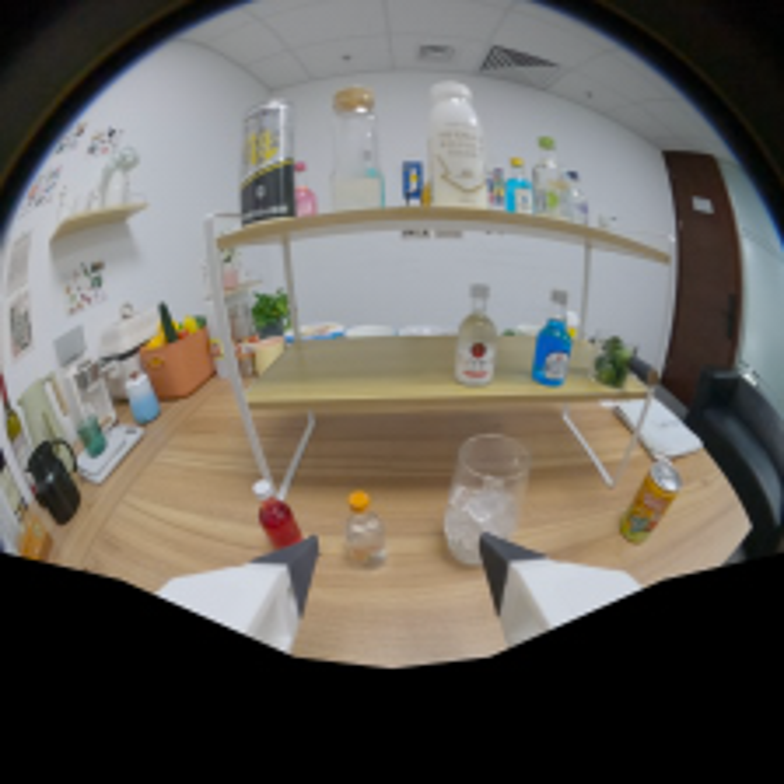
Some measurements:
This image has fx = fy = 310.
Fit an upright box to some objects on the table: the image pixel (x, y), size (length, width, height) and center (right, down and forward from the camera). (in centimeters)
1. clear bottle with orange cap: [365, 537], [3.3, 2.9, 9.8], [-2.6, 14.1, 26.8] cm
2. red liquid bottle: [278, 523], [3.4, 2.5, 9.8], [-11.7, 13.7, 28.3] cm
3. glass of ice: [491, 470], [6.9, 6.6, 13.4], [8.7, 11.5, 26.8] cm

